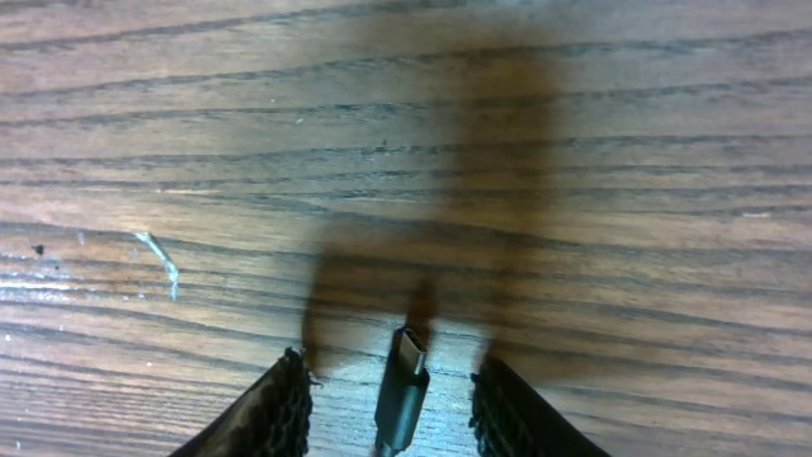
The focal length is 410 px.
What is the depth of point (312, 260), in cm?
9.2
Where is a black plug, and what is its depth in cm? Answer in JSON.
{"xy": [404, 385], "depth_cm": 9.3}
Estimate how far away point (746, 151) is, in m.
0.074
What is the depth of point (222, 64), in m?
0.080
